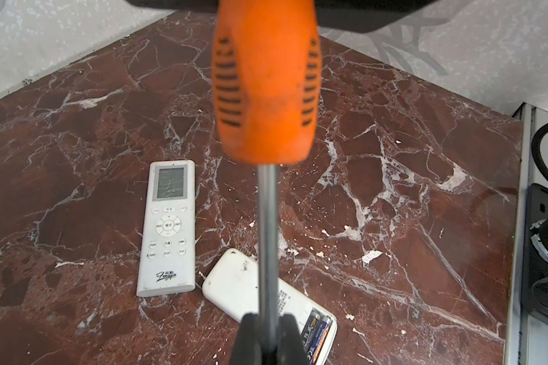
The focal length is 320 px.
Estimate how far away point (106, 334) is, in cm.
29.8
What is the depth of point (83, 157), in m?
0.423
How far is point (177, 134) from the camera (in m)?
0.468
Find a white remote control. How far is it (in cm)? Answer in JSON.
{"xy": [167, 252], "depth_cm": 33.6}
